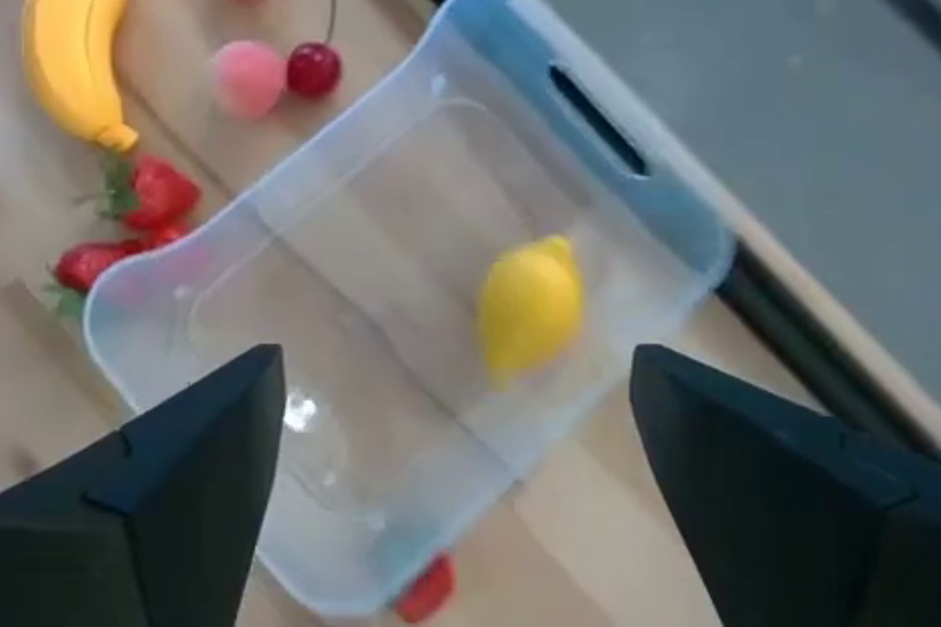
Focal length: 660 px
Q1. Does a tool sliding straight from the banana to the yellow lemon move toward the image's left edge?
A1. no

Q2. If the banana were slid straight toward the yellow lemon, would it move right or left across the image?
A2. right

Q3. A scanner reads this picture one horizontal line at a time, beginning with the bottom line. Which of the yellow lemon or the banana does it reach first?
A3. the yellow lemon

